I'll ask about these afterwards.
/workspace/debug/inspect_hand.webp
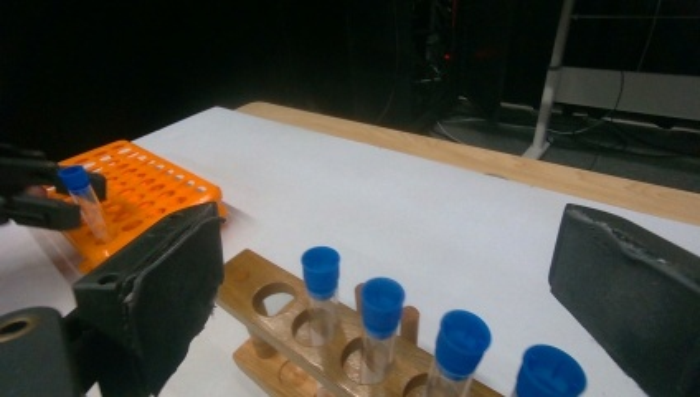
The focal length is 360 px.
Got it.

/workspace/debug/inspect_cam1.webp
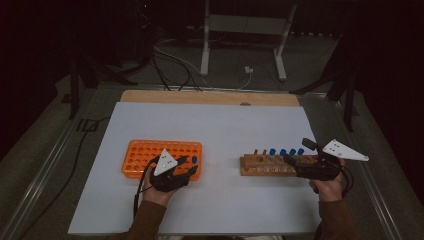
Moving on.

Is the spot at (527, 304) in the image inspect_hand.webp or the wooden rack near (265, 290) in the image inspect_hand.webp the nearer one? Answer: the wooden rack near (265, 290) in the image inspect_hand.webp
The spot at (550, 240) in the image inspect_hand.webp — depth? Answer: 32.0 centimetres
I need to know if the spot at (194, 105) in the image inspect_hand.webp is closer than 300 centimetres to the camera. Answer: yes
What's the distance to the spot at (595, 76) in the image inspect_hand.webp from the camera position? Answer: 142.9 centimetres
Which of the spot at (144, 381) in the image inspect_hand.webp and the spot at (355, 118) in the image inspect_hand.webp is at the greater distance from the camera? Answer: the spot at (355, 118) in the image inspect_hand.webp
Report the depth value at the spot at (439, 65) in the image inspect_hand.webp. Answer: 202.2 centimetres
